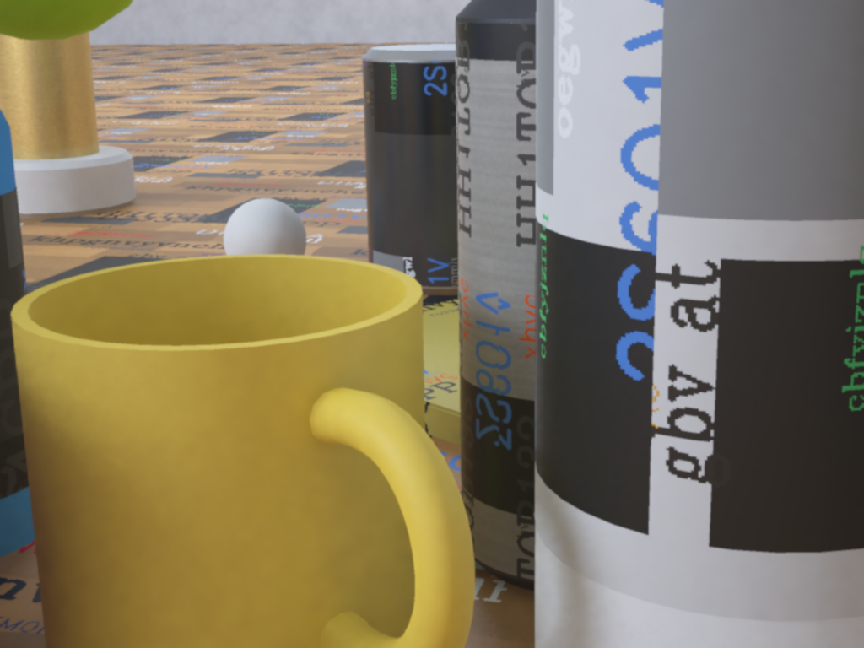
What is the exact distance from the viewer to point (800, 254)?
0.602 feet

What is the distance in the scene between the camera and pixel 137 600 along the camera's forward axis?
22.9 cm

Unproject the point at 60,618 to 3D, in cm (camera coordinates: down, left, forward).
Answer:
(5.6, 7.1, 24.3)

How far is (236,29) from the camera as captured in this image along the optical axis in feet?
11.26

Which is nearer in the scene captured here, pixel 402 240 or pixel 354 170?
pixel 402 240

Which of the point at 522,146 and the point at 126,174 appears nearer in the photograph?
the point at 522,146

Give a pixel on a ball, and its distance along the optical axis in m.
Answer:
(265, 229), 0.596 m

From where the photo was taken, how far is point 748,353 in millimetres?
188

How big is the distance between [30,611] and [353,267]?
10.9 centimetres

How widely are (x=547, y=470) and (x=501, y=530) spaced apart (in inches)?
2.93

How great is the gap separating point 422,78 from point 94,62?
86.95 inches

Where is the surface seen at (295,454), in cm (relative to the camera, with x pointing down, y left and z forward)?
(2.3, 2.4, 22.4)

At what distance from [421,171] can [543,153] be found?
35.8 cm

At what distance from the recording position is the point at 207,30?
345.5 cm

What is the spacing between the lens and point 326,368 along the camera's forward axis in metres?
0.22

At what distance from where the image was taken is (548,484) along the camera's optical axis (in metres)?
0.22

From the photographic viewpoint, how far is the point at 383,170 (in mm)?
577

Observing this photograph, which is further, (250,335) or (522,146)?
(250,335)
